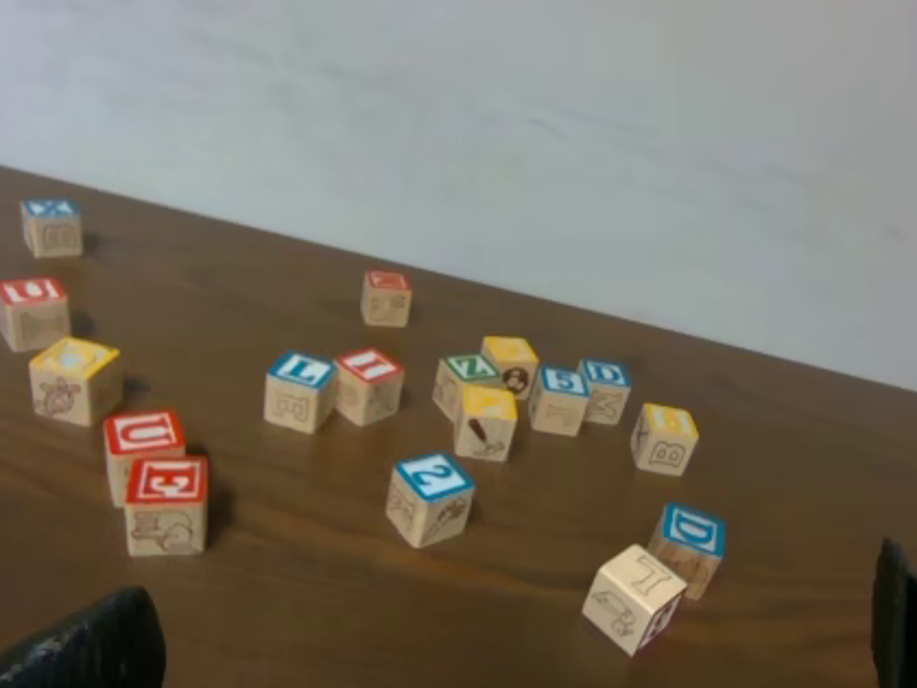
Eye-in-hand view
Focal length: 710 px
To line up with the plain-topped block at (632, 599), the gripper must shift right.
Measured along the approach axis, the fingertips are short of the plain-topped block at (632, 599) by 169mm.
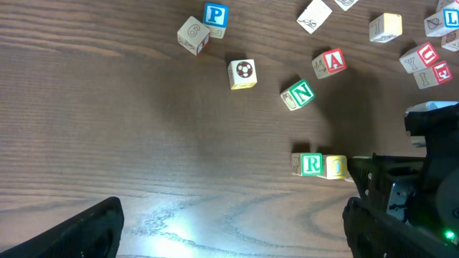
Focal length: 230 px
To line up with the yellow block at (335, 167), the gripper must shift right.
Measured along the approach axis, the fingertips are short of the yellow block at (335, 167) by 183mm.
